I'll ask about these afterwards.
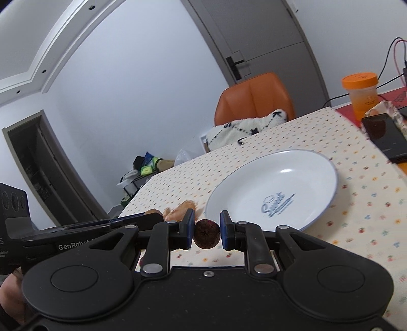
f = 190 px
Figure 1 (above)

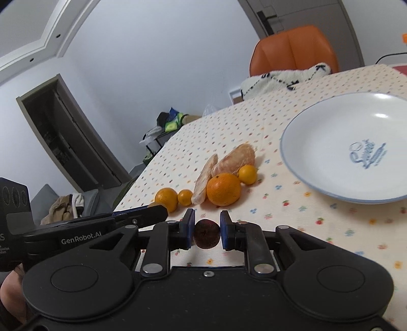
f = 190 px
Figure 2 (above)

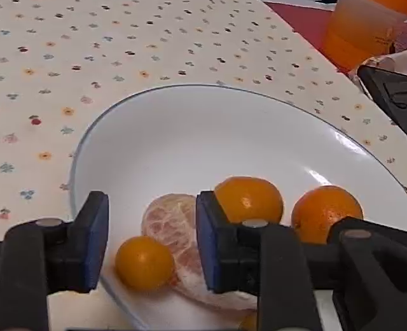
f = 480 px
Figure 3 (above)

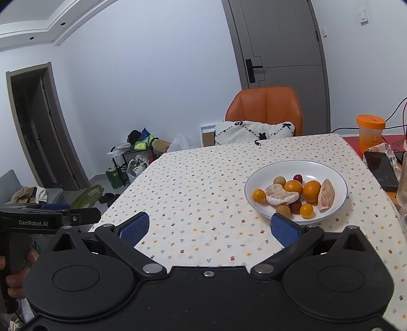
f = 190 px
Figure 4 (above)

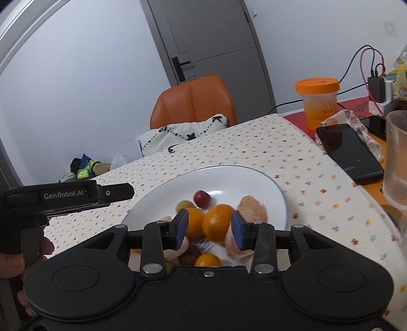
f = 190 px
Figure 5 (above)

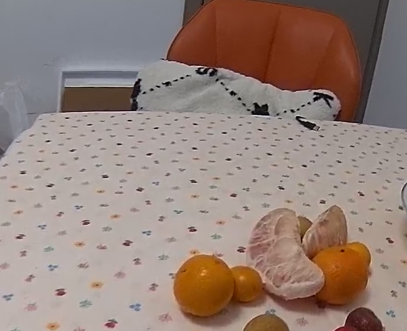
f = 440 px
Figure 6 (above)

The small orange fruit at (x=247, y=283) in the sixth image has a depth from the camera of twenty-seven centimetres.
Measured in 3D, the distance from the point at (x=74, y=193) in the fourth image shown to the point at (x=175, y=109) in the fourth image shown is two hundred four centimetres.
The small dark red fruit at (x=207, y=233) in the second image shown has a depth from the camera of twelve centimetres.
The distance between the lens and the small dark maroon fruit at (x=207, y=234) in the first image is twelve centimetres.
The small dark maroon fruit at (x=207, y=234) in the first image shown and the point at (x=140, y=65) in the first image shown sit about two hundred one centimetres from each other.
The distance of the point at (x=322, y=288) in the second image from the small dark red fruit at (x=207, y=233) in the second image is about nine centimetres.
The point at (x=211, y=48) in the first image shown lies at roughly one hundred forty-seven centimetres from the camera.
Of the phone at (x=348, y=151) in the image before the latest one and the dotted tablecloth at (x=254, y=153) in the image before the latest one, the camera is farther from the dotted tablecloth.
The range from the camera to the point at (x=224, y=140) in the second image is thirty-nine centimetres.
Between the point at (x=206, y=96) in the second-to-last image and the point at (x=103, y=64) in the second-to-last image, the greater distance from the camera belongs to the point at (x=103, y=64) in the second-to-last image.
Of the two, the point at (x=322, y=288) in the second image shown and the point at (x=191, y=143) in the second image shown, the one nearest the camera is the point at (x=322, y=288) in the second image shown.
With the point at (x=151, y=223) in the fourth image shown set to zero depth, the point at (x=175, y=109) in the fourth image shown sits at one hundred fifty-three centimetres.
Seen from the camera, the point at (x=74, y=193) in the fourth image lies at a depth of two hundred thirty-eight centimetres.
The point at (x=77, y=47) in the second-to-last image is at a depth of one hundred twenty-two centimetres.
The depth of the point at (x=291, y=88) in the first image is one hundred fifty-one centimetres.
